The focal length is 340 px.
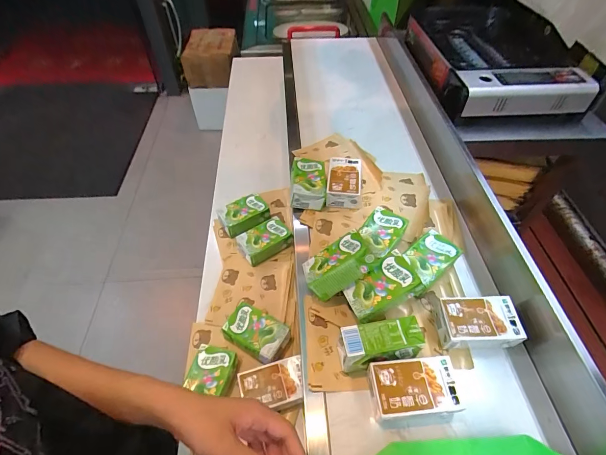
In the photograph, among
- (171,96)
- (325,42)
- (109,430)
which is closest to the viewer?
(109,430)

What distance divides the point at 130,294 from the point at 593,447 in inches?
67.37

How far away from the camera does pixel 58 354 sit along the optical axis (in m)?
0.364

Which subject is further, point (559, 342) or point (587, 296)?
point (587, 296)

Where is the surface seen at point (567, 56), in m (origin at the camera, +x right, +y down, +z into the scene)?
(0.704, -0.454, 0.900)

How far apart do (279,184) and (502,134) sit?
0.582m

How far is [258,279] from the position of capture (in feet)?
2.374

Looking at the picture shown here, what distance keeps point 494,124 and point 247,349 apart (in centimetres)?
74.7

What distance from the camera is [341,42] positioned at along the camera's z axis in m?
1.311

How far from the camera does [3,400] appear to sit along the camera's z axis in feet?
0.752

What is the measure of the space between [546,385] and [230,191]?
0.839 meters

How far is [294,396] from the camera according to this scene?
21.20 inches

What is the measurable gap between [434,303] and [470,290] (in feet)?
0.247

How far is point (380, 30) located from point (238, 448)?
156.5 centimetres

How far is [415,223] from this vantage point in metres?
0.659

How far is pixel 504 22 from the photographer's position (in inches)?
41.23

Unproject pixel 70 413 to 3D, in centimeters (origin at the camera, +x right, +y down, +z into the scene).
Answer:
(-19.1, 15.3, 28.3)

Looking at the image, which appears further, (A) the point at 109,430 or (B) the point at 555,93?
(B) the point at 555,93

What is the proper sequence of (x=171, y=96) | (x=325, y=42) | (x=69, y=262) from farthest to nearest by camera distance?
(x=171, y=96) → (x=69, y=262) → (x=325, y=42)

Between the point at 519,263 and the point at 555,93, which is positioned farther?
the point at 555,93

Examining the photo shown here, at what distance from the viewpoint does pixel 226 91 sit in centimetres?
205.0

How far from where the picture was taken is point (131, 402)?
33.1 centimetres

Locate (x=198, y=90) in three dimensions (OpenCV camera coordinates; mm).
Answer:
(-678, -885, 2217)
